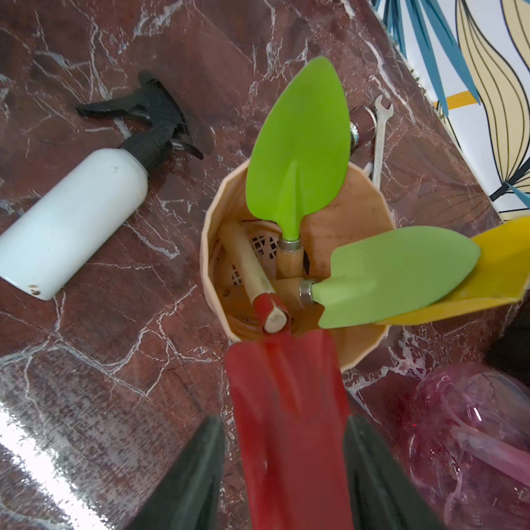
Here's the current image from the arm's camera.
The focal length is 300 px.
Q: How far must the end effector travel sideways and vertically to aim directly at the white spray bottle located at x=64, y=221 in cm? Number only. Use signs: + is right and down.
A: [-15.4, -1.8]
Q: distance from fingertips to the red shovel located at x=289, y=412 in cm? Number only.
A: 6.1
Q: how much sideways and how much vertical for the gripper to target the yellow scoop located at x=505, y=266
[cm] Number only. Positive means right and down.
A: [10.3, -2.3]
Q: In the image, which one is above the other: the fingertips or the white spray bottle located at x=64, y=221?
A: the white spray bottle located at x=64, y=221
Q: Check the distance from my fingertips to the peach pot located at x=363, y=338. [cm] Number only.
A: 11.2
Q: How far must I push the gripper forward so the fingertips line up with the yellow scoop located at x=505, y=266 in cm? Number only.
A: 6.2
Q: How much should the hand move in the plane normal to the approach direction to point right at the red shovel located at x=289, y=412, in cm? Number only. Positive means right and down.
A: [0.2, 4.5]
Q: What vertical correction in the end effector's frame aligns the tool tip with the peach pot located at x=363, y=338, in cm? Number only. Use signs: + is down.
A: 4.2
